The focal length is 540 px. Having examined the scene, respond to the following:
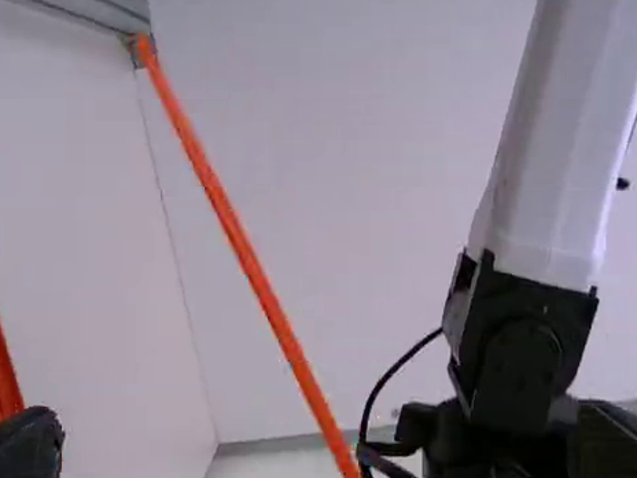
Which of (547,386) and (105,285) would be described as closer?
(547,386)

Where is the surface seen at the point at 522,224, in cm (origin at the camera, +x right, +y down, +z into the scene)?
(9.7, -0.7, 25.5)

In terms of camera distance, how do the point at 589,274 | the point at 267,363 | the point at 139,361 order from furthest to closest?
1. the point at 267,363
2. the point at 139,361
3. the point at 589,274

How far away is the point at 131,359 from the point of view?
0.64 m

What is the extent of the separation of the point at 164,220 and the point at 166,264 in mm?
66

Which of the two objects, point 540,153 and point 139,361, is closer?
point 540,153

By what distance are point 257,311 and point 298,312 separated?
0.06 m

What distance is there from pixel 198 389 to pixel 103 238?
1.097ft

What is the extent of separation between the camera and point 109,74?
0.69 m

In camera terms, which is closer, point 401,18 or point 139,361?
point 139,361

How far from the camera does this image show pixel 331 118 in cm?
77.0

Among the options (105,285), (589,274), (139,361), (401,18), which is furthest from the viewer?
(401,18)

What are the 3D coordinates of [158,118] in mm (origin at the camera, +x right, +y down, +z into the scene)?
(-233, -175, 783)

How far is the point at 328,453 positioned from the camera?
88.3cm

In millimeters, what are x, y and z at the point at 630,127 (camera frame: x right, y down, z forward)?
(145, -52, 248)

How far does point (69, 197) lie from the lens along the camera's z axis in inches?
21.98

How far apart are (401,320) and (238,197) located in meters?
0.31

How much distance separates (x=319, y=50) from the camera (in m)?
0.75

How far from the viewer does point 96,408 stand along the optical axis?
554mm

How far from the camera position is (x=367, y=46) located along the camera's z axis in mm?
746

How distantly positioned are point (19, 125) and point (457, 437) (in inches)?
18.02

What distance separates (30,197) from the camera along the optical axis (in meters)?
0.49

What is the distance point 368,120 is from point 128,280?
1.285 ft
